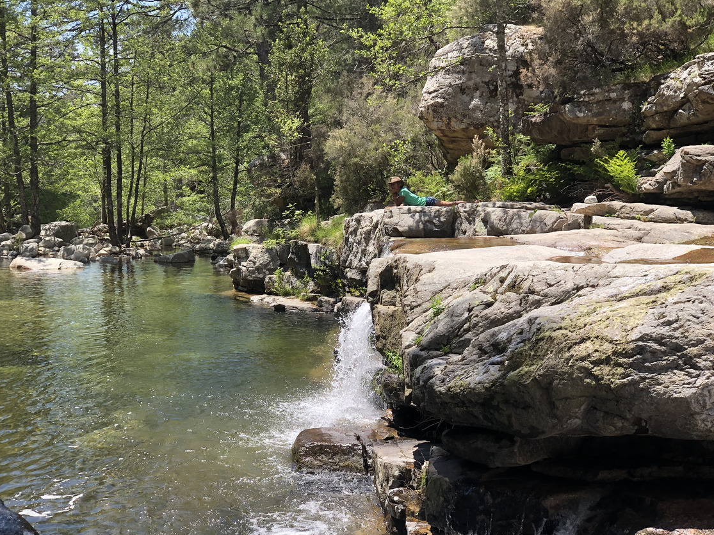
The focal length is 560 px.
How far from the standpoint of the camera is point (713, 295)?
11.9ft

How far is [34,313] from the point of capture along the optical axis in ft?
49.8

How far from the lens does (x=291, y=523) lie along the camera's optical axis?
19.0ft

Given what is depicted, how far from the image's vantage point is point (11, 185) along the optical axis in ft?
117

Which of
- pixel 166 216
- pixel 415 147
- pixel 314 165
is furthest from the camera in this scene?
pixel 166 216

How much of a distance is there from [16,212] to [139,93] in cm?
1452

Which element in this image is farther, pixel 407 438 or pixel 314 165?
pixel 314 165

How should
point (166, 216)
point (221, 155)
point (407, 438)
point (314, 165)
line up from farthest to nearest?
1. point (166, 216)
2. point (221, 155)
3. point (314, 165)
4. point (407, 438)

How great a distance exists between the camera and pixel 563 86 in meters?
13.0

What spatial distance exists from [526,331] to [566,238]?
426cm

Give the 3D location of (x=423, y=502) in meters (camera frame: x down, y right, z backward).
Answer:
(2.25, 0.64, -5.40)

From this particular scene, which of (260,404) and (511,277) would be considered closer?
(511,277)

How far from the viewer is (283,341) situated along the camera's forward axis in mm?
12774

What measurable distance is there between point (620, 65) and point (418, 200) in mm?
5564

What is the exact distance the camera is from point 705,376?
3.41 metres

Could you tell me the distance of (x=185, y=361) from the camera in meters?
11.3

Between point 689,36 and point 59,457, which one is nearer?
point 59,457

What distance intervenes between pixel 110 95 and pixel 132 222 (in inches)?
304

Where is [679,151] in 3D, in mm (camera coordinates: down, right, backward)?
(-2014, 5578, -9825)

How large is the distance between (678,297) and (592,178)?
941 cm

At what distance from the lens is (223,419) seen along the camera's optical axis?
331 inches

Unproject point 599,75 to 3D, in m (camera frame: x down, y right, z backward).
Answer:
(-4.32, 5.47, -12.75)

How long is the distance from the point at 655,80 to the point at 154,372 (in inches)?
449
